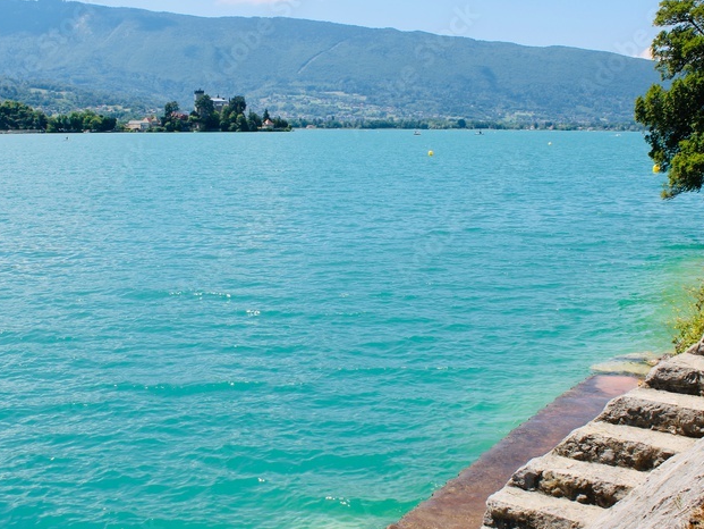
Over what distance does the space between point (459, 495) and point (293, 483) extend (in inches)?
149

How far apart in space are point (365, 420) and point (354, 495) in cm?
363

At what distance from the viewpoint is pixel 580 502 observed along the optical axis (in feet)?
30.6

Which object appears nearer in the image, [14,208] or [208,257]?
[208,257]

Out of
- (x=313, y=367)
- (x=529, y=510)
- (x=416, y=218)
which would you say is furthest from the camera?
(x=416, y=218)

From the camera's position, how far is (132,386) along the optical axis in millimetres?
20262

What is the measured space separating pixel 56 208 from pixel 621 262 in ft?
135

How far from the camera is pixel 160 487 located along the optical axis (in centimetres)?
1505

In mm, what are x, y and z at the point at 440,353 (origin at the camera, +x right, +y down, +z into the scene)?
(2535, 2554, 23029)

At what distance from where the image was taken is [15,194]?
69.3 m

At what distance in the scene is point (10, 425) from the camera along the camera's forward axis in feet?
58.0

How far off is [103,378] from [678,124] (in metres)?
29.8

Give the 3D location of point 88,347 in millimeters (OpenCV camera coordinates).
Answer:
(-7711, 2440, 23253)

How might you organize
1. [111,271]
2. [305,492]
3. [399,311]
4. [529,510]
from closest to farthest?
[529,510], [305,492], [399,311], [111,271]

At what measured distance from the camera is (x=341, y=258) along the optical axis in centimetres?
3834

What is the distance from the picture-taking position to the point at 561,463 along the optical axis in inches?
385

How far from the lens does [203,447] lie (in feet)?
55.2

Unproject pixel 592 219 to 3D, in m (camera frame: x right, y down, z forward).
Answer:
(16.44, -3.08, 54.96)

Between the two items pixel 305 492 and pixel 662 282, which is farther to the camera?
pixel 662 282

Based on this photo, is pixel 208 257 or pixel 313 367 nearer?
pixel 313 367

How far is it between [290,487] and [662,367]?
24.2 feet

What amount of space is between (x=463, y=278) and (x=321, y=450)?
18.1 meters

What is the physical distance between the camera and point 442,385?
20.4m
